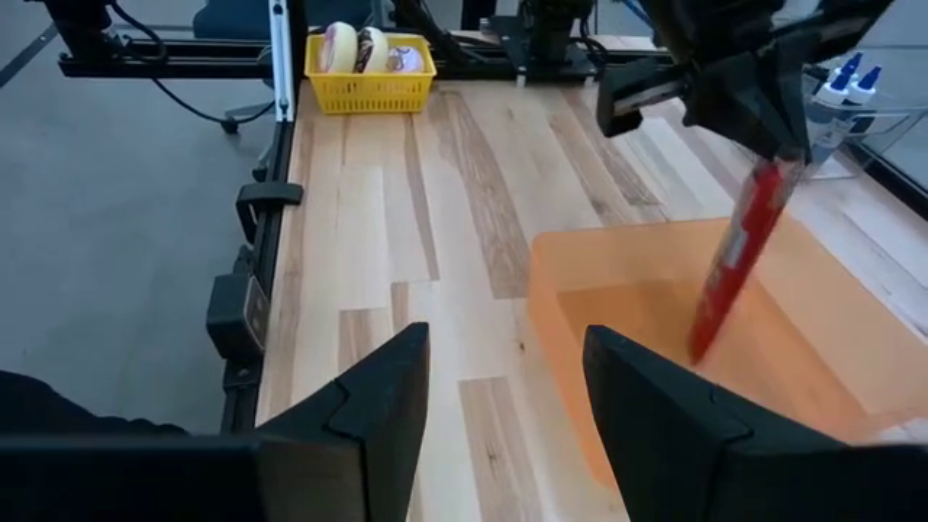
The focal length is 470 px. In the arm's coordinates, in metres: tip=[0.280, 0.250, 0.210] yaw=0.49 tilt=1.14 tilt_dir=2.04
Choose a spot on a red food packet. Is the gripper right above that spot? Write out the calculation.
Red food packet: pixel (732, 261)
Where the gripper would land: below the image
Gap right in the image: about 0.179 m
Gap up in the image: about 0.161 m
Image right, in the arm's axes = (cos(yaw), sin(yaw)) = (cos(0.49), sin(0.49)) = (0.882, 0.471)
Image up, in the arm's axes = (-sin(yaw), cos(yaw)) = (-0.471, 0.882)
Move = gap right * image right + gap up * image up = 0.179 * (0.882, 0.471) + 0.161 * (-0.471, 0.882) = (0.082, 0.226) m
Goal = tip + move = (0.280, 0.250) + (0.082, 0.226) = (0.362, 0.476) m
Distance to move = sqrt(0.082^2 + 0.226^2) = 0.240 m
Lined up (within 0.02 m)? 0.240 >= 0.02, so no
